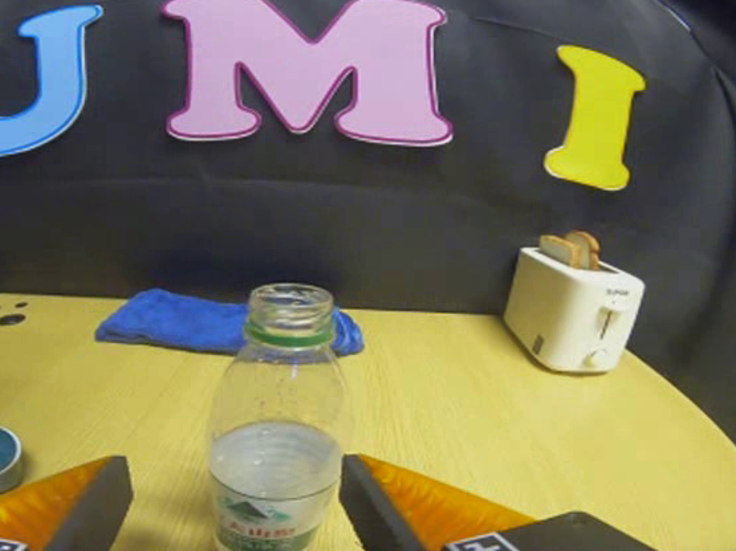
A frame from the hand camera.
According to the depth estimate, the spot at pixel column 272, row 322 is 6.7 inches from the camera.
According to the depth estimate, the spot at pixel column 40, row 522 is 2.6 inches from the camera.
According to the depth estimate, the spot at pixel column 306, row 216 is 26.5 inches from the camera.
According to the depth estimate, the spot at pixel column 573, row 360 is 22.8 inches from the camera.
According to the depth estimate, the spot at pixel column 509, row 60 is 23.6 inches from the camera.
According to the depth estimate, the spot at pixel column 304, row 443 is 6.8 inches from the camera.
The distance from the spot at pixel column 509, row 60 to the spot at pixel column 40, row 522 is 30.6 inches.
